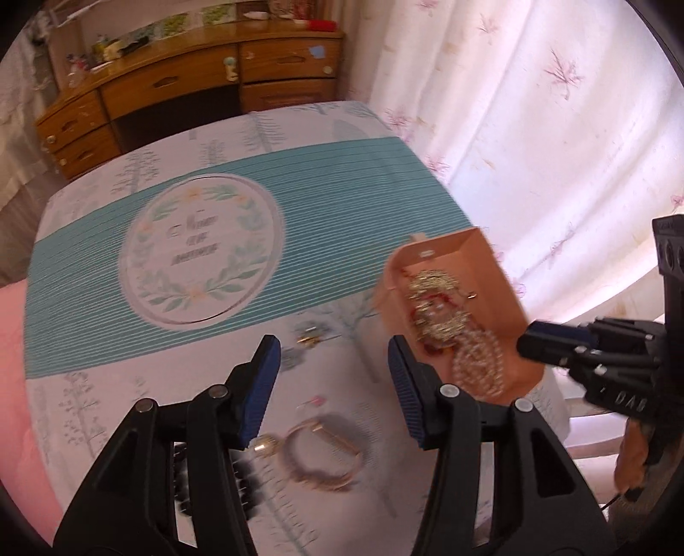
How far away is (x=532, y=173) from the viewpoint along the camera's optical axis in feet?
0.968

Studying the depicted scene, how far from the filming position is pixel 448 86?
1.253ft

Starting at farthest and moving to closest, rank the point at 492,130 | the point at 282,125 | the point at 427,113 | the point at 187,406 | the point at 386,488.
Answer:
the point at 427,113, the point at 282,125, the point at 492,130, the point at 386,488, the point at 187,406

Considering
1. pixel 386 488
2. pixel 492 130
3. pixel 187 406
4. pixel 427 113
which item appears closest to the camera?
pixel 187 406

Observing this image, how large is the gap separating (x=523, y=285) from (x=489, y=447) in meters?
0.266

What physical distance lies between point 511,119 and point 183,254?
1.539 feet

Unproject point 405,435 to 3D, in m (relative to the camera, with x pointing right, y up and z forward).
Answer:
(0.062, -0.146, 0.192)

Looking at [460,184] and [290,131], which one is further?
[460,184]

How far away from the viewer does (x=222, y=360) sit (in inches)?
8.10

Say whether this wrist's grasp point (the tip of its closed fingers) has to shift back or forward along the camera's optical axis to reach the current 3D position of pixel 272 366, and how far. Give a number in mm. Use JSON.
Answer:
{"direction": "back", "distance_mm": 26}

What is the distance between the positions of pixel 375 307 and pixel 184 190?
0.901 ft

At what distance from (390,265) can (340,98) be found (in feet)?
2.831

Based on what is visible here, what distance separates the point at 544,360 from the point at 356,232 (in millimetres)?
224

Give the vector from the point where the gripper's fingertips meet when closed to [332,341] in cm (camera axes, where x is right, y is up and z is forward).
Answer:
(-0.2, -2.9, 9.7)

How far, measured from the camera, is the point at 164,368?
7.56 inches

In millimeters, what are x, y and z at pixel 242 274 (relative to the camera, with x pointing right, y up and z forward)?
(-91, -5, 247)

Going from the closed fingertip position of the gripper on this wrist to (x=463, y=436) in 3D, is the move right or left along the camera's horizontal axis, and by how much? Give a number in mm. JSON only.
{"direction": "right", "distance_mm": 36}

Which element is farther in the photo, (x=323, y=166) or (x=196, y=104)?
(x=196, y=104)

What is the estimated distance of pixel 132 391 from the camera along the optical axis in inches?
6.84

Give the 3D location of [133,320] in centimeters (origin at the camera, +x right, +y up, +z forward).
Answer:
(-20.6, -5.2, 20.6)

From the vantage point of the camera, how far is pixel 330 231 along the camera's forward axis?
284 mm

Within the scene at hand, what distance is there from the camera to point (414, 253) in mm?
246

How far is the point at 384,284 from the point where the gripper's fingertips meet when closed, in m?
0.094

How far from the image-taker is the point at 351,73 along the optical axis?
0.679 metres

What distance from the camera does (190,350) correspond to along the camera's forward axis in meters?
0.205

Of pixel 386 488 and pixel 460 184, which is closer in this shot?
pixel 386 488

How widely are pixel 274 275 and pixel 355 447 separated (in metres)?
0.176
